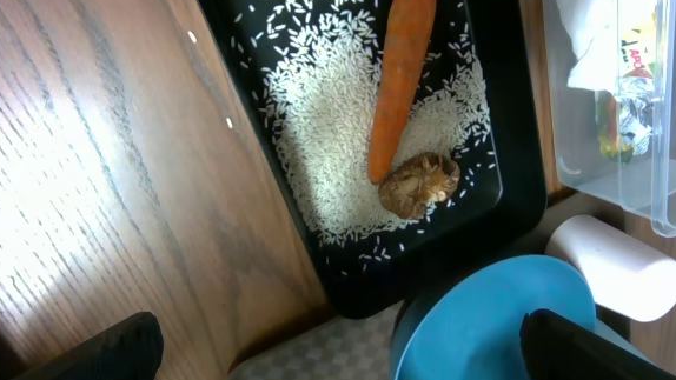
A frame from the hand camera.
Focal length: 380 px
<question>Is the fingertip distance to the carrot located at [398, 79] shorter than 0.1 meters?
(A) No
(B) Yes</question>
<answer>A</answer>
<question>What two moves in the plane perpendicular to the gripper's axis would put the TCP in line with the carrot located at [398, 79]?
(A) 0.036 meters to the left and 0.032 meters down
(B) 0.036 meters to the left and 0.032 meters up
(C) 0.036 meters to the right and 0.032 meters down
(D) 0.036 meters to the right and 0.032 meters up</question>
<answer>D</answer>
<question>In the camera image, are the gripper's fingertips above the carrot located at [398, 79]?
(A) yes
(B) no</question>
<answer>B</answer>
